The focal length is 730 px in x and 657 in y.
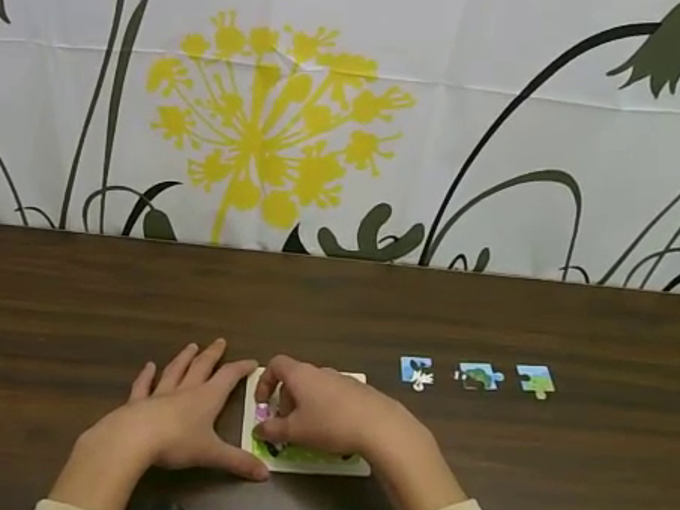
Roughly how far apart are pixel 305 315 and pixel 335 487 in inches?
7.94

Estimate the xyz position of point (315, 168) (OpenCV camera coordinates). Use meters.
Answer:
(-0.025, -0.098, 0.745)

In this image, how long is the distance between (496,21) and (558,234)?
27.5cm

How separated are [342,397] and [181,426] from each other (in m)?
0.123

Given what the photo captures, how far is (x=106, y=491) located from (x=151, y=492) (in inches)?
3.21

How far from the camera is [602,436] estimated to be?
0.701m

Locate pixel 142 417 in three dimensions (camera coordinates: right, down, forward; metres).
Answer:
(-0.143, 0.129, 0.521)

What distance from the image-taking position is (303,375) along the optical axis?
0.593m

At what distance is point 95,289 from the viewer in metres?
0.736

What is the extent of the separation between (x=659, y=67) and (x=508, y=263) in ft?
0.894

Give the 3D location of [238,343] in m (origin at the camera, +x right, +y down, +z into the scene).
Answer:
(-0.100, 0.095, 0.712)

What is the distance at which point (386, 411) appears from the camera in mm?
553

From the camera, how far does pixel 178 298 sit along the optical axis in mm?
744

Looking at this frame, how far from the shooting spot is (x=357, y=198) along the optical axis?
778 mm

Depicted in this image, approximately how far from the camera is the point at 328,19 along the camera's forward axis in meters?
0.642

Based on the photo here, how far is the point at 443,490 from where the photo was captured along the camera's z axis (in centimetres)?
52.6

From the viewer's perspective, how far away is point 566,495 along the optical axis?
0.642 metres
